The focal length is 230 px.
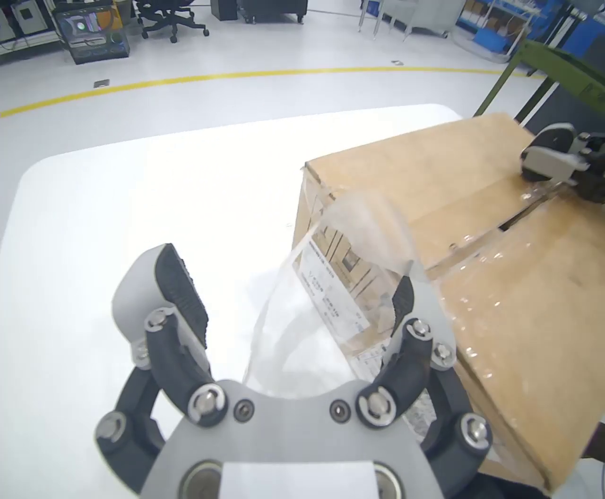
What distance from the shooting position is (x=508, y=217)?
0.177m

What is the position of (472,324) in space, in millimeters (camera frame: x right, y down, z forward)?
(99, 40, 121)

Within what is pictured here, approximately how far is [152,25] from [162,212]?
3132mm

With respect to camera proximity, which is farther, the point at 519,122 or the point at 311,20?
the point at 311,20

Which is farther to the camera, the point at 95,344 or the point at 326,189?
the point at 95,344

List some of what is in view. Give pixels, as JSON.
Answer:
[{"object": "clear tape strip", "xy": [364, 223]}]

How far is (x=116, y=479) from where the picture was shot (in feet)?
0.601

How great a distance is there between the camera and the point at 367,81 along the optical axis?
212.3cm

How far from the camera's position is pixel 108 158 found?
1.243 ft

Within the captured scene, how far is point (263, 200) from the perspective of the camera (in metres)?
0.369

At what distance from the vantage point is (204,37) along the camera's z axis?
225.5 cm

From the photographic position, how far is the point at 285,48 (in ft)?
7.557

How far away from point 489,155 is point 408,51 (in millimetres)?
3718

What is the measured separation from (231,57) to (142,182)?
2439 mm

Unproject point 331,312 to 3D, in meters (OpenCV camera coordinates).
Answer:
(0.039, 0.063, 0.240)

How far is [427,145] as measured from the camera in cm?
21.0

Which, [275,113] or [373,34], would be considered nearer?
[275,113]

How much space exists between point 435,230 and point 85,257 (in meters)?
0.401
